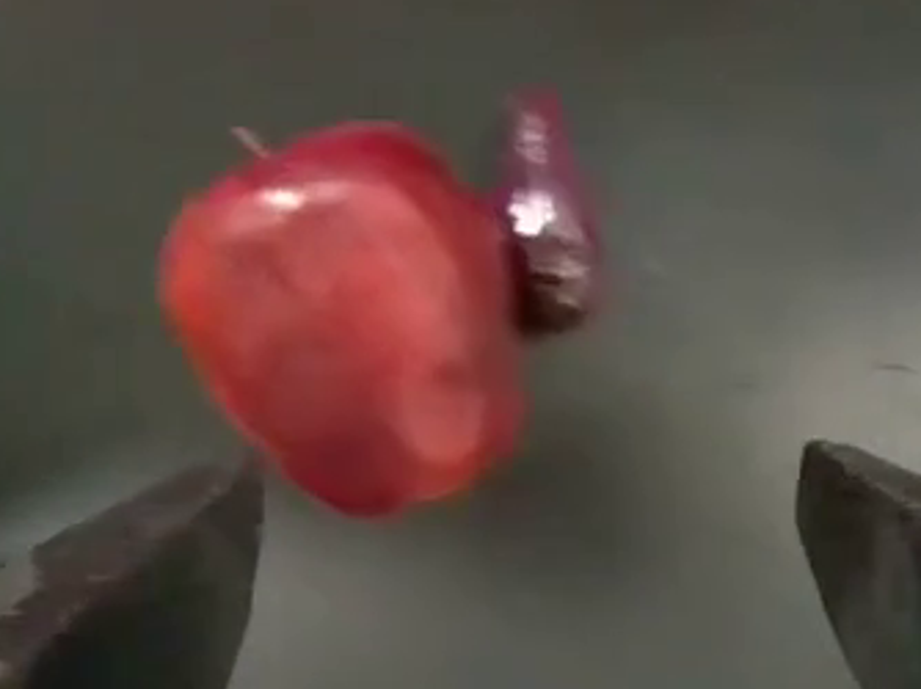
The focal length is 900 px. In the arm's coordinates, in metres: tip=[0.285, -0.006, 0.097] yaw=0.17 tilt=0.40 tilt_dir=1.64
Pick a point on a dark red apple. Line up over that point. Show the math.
Dark red apple: at (351, 315)
Spot straight below the gripper: (495, 439)
Offset right in the image ~ -0.027 m
Offset up in the image ~ 0.023 m
Image right, in the arm's axes = (cos(yaw), sin(yaw)) = (cos(0.17), sin(0.17)) = (0.986, 0.169)
Image up, in the arm's axes = (-sin(yaw), cos(yaw)) = (-0.169, 0.986)
Move = offset right * image right + offset up * image up = -0.027 * (0.986, 0.169) + 0.023 * (-0.169, 0.986) = (-0.031, 0.018) m
Target = tip + move = (0.285, -0.006) + (-0.031, 0.018) = (0.254, 0.012) m
Length of the move = sqrt((-0.031)**2 + 0.018**2) = 0.036 m
Lined up already (within 0.02 m)? 0.036 >= 0.02, so no
